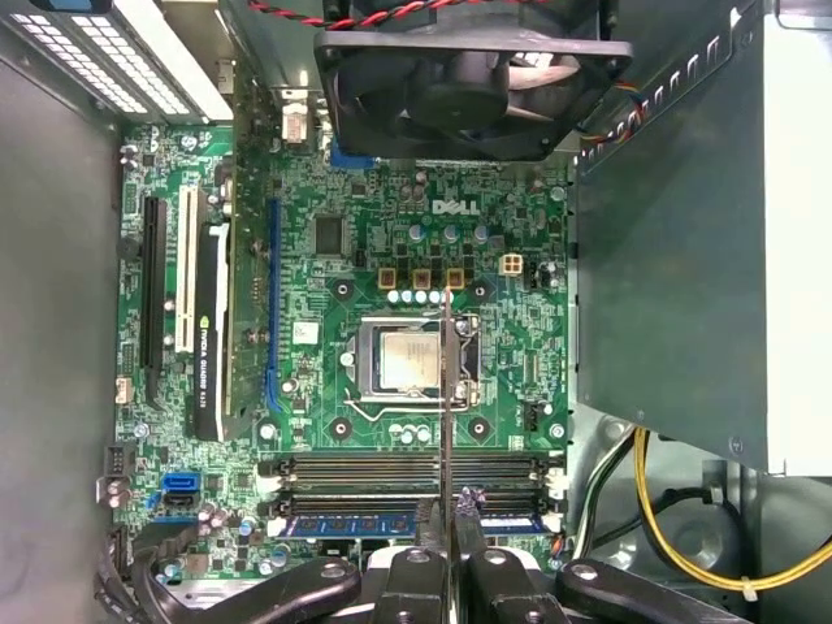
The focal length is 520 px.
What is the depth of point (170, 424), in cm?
27.2
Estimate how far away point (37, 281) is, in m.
0.217
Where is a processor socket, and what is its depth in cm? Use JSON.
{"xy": [398, 358], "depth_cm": 27.5}
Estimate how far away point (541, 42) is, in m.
0.143
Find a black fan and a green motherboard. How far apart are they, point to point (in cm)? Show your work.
Black fan: at (467, 65), depth ≈ 16.8 cm
Green motherboard: at (325, 234), depth ≈ 28.0 cm
Difference in the image plane ≈ 7.5 cm
Depth difference = 28.0 - 16.8 = 11.2 cm
Straight-line distance = sqrt(difference in the image plane^2 + depth difference^2) = sqrt(7.5^2 + 11.2^2) = 13.5 cm
